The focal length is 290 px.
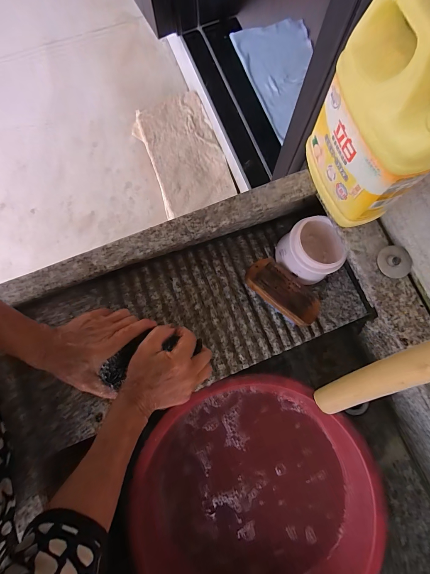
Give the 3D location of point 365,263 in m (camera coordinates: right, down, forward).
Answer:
(0.218, -0.034, 0.413)

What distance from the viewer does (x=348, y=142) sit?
31.1 centimetres

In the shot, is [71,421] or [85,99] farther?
[85,99]

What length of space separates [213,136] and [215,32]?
381 millimetres

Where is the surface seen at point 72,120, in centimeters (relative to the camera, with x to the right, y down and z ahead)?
(-69.4, -81.4, 139.5)

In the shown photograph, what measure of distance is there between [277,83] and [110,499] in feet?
4.25

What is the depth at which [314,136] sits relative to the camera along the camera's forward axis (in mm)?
387

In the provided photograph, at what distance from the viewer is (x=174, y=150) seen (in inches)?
46.33

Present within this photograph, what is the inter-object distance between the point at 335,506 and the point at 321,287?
37.0 centimetres

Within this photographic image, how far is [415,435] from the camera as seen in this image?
519mm

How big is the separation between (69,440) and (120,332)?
0.568 ft

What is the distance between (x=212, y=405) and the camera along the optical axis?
511 mm

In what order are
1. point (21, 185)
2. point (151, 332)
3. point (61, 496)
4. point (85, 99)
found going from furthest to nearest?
point (85, 99)
point (21, 185)
point (151, 332)
point (61, 496)

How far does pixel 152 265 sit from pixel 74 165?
110.0cm

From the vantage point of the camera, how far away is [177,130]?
1.19 m

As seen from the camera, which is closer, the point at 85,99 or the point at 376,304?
the point at 376,304

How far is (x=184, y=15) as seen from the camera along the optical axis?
1.02 meters

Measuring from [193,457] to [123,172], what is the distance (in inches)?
45.54

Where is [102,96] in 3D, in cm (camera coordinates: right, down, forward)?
(-56.0, -94.8, 142.1)

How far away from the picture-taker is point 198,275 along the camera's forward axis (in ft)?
1.60

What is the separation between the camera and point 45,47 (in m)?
1.48

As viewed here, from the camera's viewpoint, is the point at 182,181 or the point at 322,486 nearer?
the point at 322,486

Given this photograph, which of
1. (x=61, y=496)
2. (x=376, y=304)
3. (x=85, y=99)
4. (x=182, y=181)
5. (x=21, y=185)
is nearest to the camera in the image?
(x=61, y=496)
